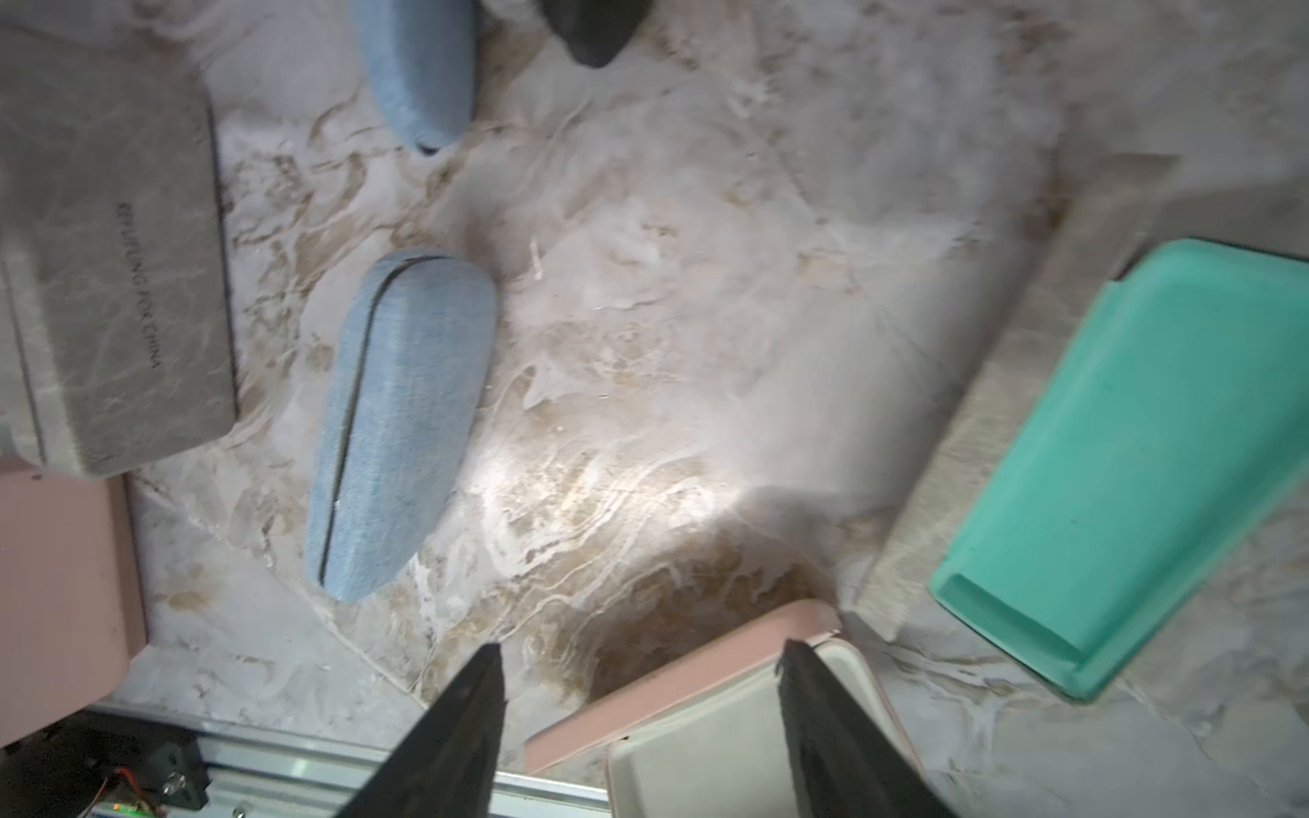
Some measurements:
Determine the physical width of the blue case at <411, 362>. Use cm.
Approximately 5.8 cm
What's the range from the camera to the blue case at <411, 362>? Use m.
Approximately 0.170 m
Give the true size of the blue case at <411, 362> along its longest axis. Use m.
Approximately 0.150 m
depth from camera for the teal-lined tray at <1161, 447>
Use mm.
Approximately 175 mm
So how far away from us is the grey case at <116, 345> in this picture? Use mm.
Approximately 192 mm
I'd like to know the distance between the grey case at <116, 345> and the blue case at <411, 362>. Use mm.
Approximately 137 mm
